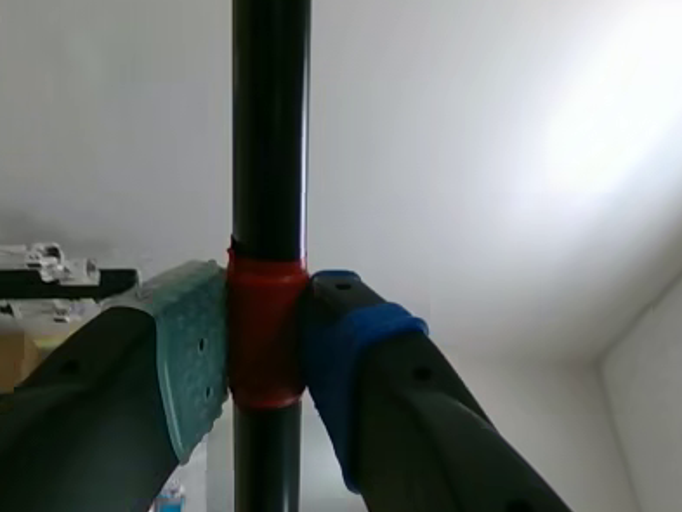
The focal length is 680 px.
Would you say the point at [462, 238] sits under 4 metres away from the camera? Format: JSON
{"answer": true}
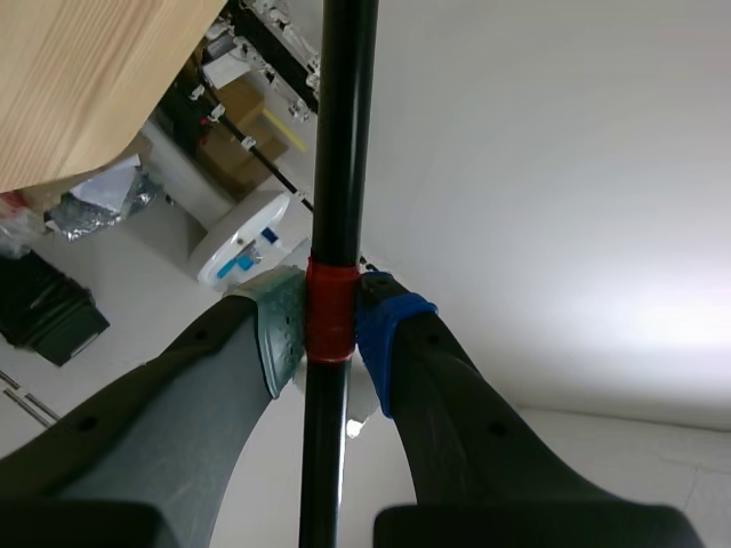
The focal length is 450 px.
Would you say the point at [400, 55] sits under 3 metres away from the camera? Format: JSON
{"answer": true}
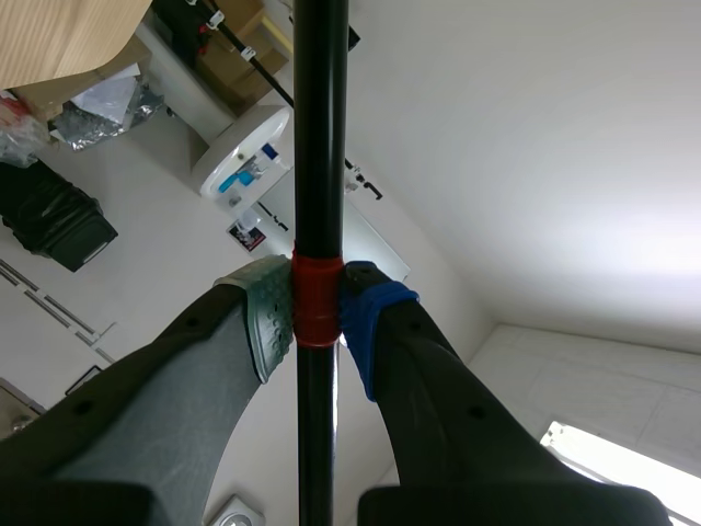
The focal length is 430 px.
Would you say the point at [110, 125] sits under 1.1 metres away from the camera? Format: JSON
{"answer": false}
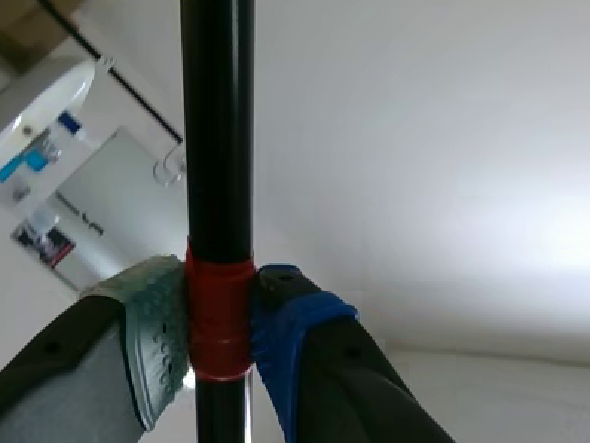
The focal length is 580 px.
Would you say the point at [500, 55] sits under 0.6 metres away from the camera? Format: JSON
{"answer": false}
